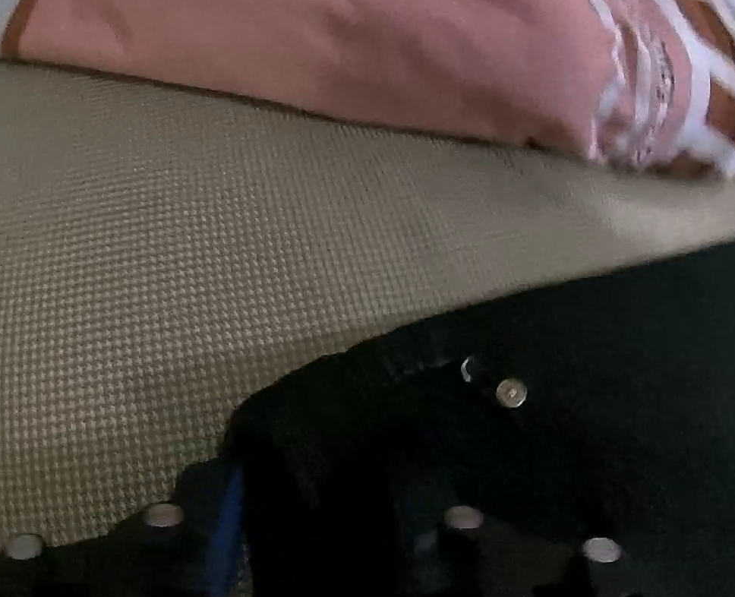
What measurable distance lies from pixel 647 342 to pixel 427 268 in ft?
0.362

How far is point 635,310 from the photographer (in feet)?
0.625

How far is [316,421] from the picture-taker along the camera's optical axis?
0.355ft

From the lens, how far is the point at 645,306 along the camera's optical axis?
7.67 inches

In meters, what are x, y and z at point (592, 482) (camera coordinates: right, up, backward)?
(0.082, -0.064, -0.144)

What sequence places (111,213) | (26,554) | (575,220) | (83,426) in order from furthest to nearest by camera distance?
(575,220)
(111,213)
(83,426)
(26,554)

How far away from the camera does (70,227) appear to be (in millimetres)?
136

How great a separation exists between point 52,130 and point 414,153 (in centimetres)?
15.8

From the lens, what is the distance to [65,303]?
12.4 cm

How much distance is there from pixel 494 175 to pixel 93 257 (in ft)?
0.579

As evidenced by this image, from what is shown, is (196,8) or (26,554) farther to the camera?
(196,8)

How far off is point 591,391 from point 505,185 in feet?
0.340

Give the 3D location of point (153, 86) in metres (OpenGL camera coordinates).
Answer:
(-0.092, 0.096, -0.176)

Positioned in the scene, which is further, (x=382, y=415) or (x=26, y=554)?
(x=382, y=415)

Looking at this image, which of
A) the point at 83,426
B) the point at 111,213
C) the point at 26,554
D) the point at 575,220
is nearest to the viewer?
the point at 26,554

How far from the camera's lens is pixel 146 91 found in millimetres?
174

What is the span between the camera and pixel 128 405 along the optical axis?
11.8 cm

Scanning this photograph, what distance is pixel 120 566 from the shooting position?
60 mm

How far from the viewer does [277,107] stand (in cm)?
19.1

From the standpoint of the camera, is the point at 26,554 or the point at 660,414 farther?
the point at 660,414

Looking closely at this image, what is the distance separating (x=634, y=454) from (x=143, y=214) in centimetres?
20.7

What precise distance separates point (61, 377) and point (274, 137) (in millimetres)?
124

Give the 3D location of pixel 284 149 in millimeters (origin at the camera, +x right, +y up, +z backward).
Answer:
(-33, 61, -180)
